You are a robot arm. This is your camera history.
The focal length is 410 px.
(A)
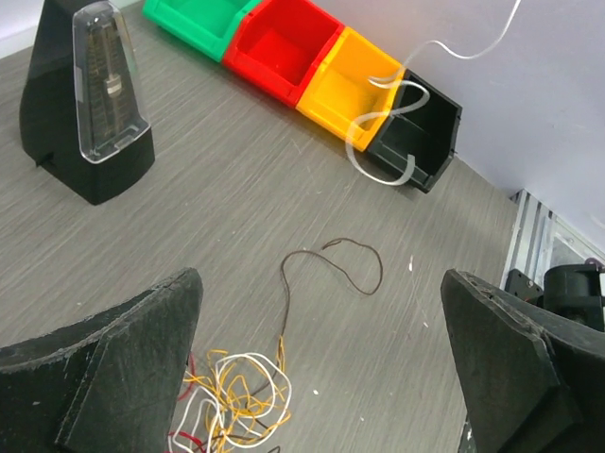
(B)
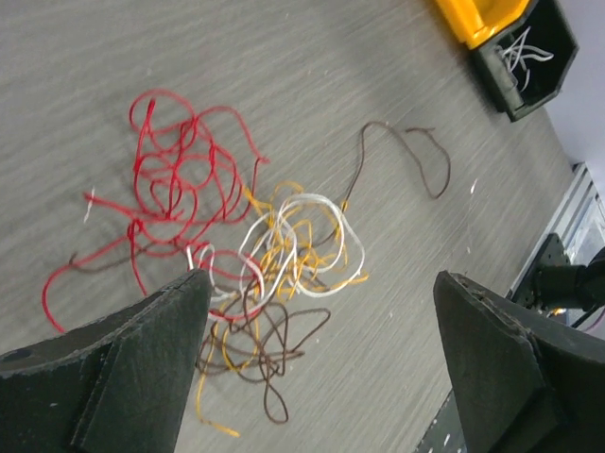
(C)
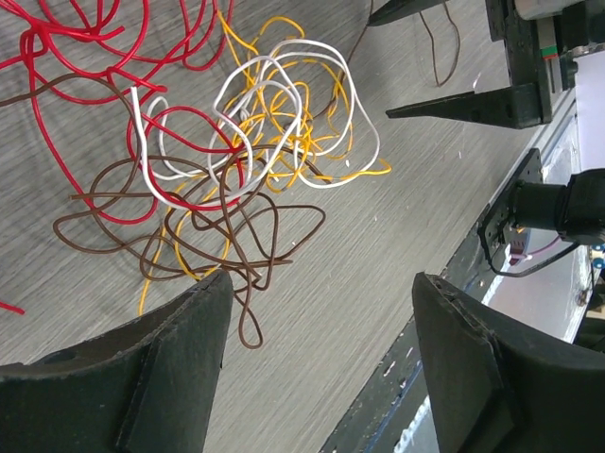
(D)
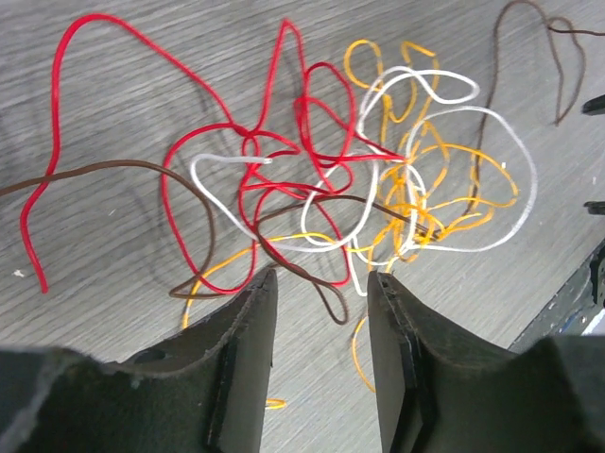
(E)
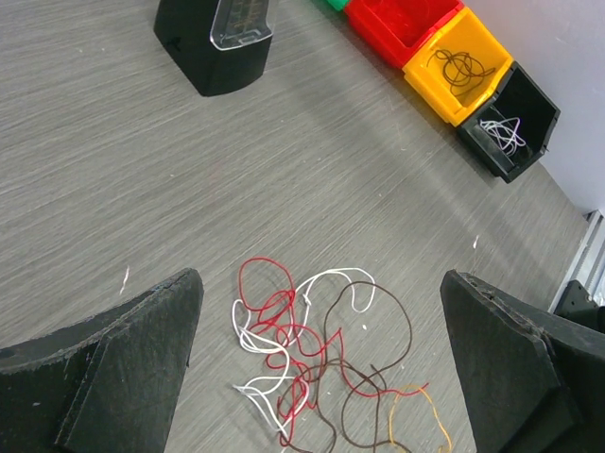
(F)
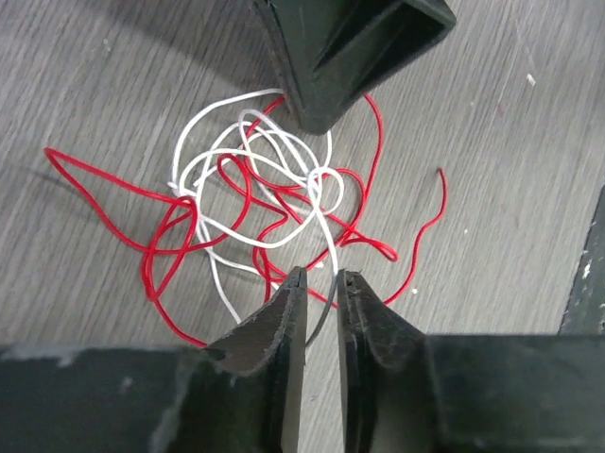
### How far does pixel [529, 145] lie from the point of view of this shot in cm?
Estimated at 25.5 cm.

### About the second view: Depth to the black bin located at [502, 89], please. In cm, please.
About 54.5 cm from the camera.

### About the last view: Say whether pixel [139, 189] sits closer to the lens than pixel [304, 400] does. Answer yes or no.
Yes

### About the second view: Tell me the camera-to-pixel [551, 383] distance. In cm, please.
The depth is 7.0 cm.

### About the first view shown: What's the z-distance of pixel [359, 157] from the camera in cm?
Maybe 64.6 cm.

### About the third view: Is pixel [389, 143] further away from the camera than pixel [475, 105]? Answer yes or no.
Yes

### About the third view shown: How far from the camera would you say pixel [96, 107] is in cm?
20.8 cm from the camera.

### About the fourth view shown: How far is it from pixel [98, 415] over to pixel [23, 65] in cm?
Approximately 14.1 cm.

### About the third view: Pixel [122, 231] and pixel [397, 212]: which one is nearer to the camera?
Pixel [122, 231], I think.

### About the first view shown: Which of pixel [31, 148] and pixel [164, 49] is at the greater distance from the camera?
Pixel [164, 49], it's more distant.

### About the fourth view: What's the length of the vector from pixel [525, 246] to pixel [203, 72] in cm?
It's about 32.1 cm.

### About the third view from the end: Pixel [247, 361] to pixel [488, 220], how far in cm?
Straight line: 27.8 cm.

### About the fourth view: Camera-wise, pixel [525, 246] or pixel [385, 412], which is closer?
Pixel [385, 412] is closer to the camera.

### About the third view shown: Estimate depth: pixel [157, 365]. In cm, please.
That's 8.2 cm.

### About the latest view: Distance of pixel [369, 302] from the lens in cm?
Roughly 10.7 cm.

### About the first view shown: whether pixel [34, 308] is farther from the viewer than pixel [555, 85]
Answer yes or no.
No

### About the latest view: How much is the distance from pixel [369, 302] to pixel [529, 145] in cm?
My estimate is 21.1 cm.

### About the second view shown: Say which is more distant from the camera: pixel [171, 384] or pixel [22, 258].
Looks like pixel [22, 258].

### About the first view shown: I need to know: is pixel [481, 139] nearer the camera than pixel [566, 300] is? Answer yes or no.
No

